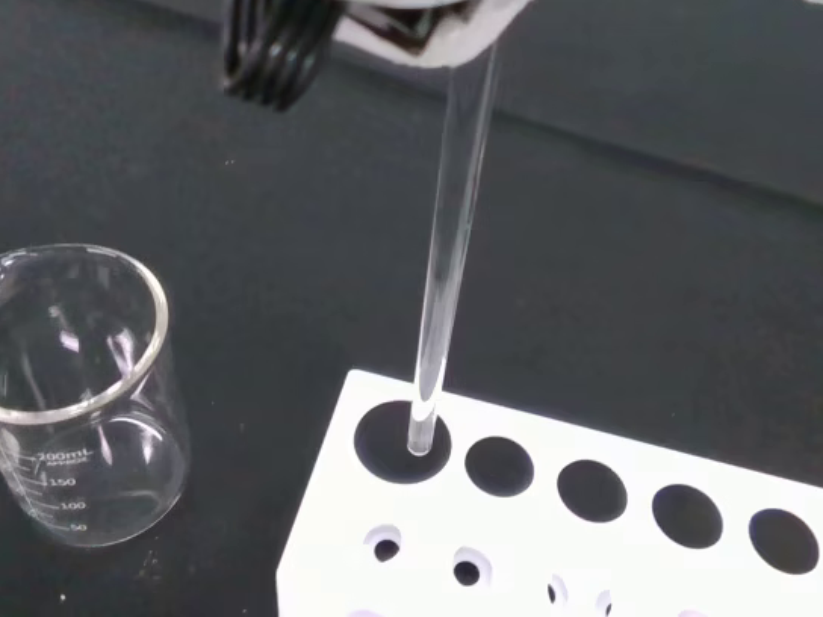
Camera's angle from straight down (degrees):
38
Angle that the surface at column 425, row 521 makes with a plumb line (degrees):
89
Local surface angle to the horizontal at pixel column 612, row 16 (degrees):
0
